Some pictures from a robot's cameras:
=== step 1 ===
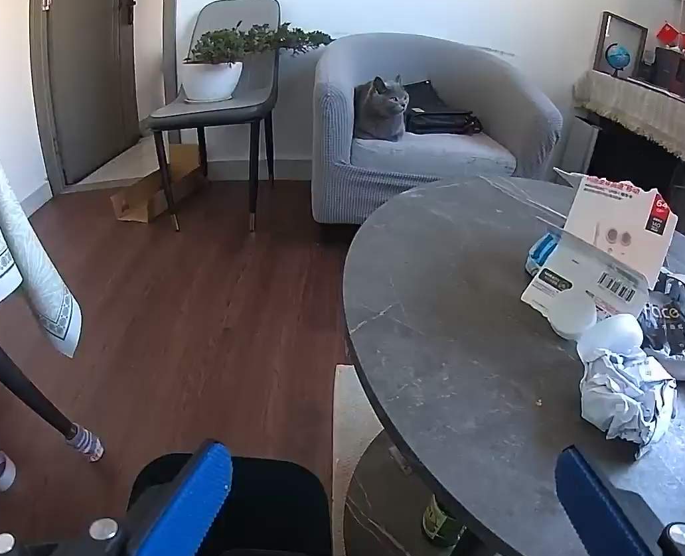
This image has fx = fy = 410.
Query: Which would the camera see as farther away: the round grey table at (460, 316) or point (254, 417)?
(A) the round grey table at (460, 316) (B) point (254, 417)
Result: (B)
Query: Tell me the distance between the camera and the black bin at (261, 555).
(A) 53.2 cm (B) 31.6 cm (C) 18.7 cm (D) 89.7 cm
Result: (A)
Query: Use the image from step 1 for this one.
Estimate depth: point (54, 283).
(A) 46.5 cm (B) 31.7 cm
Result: (A)
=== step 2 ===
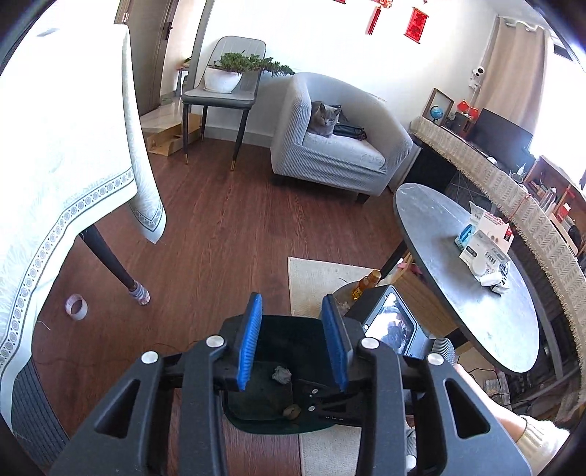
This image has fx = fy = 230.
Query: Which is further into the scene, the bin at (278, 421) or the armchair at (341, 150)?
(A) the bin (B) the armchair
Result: (B)
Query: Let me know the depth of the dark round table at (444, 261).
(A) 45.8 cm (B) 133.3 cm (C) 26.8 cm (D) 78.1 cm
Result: (C)
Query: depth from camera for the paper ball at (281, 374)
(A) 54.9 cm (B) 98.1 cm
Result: (A)
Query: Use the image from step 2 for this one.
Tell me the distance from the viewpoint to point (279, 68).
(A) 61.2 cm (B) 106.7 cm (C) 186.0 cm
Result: (B)
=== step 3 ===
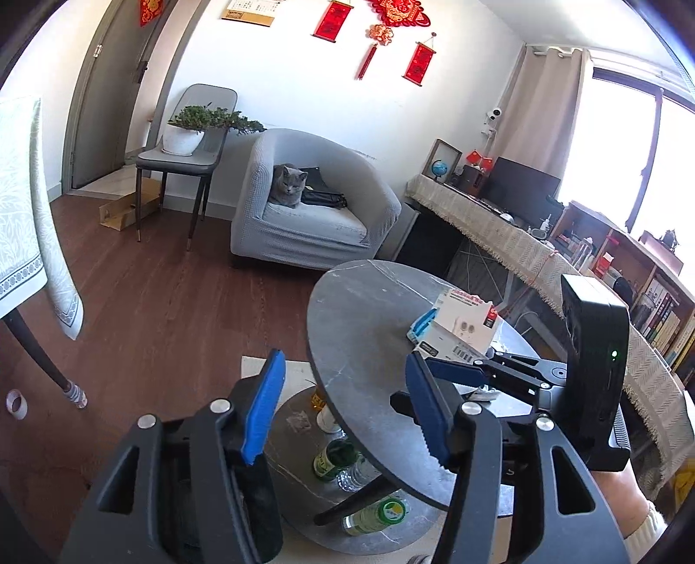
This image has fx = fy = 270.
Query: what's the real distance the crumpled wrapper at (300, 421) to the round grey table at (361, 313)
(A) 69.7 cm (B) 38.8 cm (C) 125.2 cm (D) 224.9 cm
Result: (B)
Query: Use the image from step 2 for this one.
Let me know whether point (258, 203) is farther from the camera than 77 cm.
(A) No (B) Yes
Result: (B)
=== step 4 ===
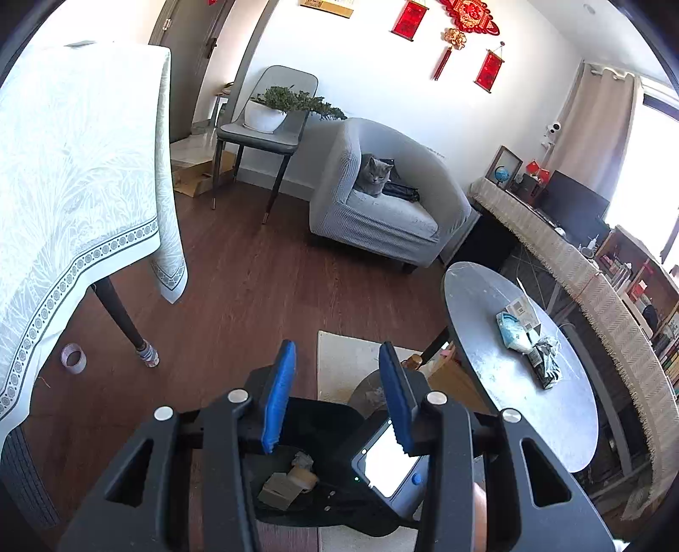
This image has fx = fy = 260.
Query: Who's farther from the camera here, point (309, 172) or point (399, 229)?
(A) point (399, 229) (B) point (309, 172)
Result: (B)
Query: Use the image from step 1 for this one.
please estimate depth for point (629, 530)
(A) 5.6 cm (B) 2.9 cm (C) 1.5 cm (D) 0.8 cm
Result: (A)
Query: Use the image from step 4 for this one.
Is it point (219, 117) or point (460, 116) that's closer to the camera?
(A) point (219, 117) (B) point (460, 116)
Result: (B)
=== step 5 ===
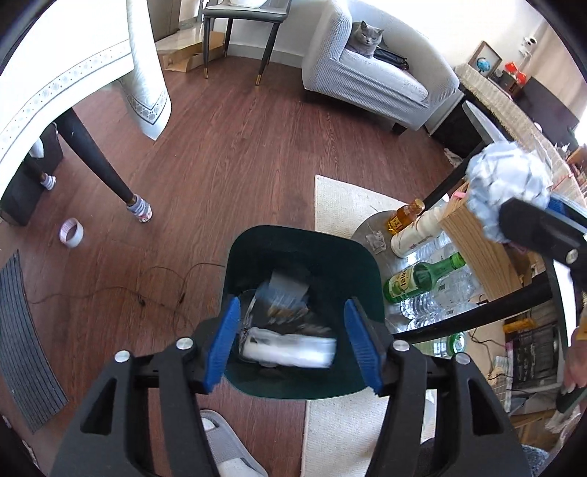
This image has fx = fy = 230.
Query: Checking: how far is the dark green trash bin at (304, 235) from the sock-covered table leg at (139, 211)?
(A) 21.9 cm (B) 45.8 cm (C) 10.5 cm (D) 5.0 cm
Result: (B)
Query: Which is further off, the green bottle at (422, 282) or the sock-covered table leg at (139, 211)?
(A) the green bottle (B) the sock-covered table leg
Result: (B)
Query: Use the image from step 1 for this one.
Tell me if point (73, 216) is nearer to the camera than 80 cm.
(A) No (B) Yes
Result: (A)
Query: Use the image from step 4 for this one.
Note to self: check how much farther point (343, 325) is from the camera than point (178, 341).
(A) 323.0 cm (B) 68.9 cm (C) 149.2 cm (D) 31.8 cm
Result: (D)
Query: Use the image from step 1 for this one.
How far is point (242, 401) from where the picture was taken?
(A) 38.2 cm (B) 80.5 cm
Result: (B)
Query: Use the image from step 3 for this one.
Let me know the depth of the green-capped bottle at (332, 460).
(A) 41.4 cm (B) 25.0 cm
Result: (A)
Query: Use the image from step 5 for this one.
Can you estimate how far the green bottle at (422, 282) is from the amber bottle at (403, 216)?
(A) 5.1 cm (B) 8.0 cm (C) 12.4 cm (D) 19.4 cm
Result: (D)
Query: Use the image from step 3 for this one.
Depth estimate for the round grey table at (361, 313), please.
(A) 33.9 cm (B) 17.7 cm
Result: (A)
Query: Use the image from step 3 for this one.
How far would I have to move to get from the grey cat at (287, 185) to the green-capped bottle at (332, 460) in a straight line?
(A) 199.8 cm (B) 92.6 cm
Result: (B)
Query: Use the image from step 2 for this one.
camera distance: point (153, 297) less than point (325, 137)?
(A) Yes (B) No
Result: (A)
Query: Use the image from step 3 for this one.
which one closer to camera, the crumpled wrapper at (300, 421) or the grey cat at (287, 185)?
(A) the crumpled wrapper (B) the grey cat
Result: (A)
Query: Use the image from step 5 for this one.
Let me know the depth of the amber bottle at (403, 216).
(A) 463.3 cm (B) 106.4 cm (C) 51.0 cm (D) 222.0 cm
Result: (C)
